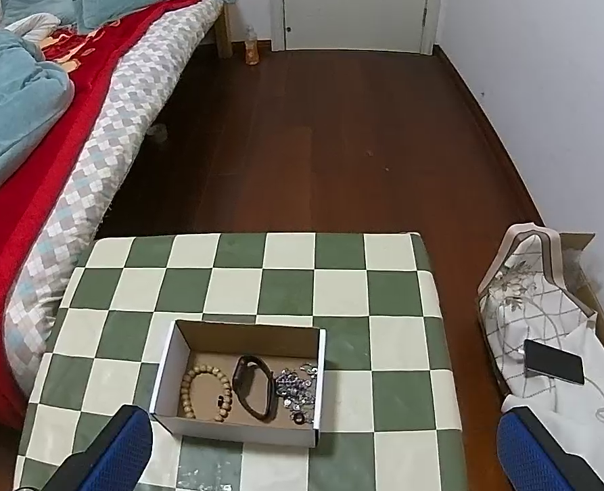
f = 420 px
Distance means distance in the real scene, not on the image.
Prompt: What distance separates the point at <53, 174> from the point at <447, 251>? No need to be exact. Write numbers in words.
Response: one hundred seven centimetres

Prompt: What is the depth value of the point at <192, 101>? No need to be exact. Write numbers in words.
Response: one hundred eighty-eight centimetres

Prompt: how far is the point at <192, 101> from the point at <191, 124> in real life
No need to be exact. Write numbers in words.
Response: twenty-two centimetres

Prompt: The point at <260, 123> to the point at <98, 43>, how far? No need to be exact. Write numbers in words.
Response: seventy-six centimetres

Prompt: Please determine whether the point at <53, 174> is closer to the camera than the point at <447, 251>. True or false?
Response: true

